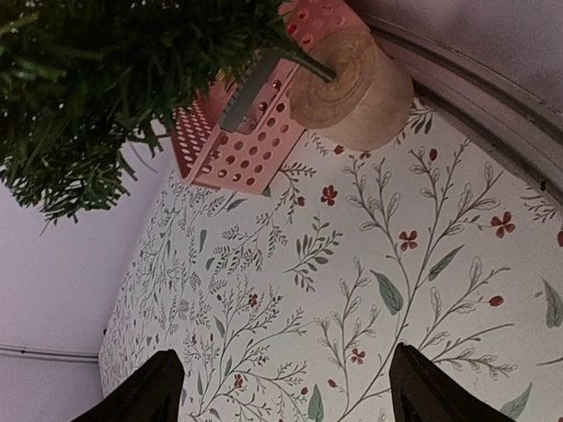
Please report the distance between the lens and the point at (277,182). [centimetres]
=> About 30.2 centimetres.
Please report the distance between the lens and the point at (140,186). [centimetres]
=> About 56.5 centimetres.
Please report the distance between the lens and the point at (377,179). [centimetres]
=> About 21.5 centimetres.
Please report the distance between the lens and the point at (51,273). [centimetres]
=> About 60.5 centimetres.
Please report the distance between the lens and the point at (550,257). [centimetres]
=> About 11.9 centimetres.
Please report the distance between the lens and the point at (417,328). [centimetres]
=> About 17.0 centimetres.
